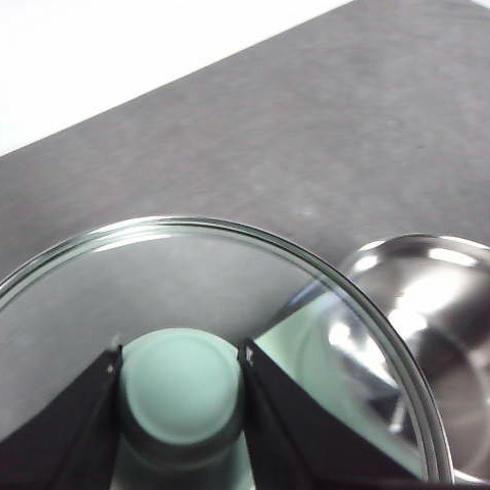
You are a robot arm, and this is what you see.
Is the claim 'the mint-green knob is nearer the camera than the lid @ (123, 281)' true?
yes
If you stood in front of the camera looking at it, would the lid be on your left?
no
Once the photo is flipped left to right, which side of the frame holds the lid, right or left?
right
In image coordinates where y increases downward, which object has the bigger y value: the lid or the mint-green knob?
the mint-green knob
